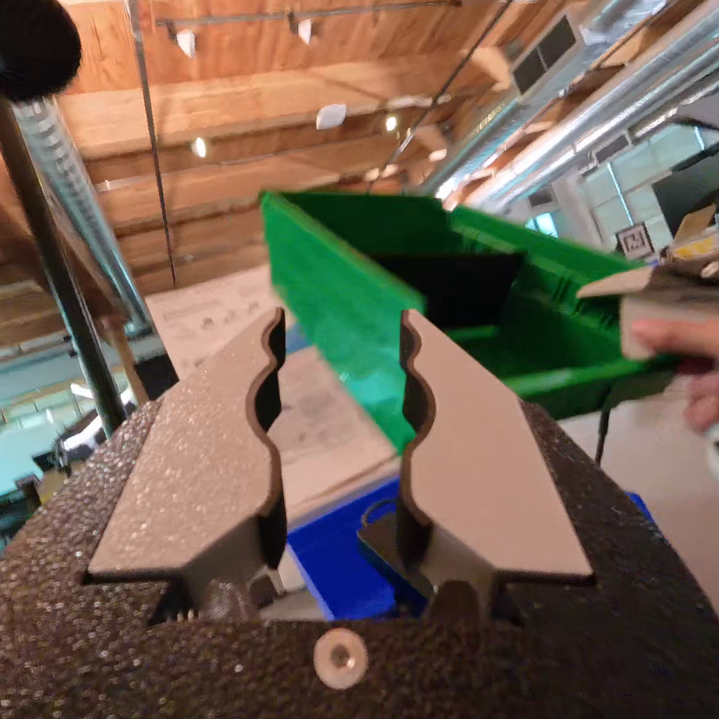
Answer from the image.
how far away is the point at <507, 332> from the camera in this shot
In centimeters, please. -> 41 cm
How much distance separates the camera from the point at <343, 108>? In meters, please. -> 3.74 m
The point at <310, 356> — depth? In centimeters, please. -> 68 cm
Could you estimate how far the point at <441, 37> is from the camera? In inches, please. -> 159 in
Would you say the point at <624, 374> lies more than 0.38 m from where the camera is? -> no
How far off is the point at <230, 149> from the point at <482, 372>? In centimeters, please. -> 500 cm
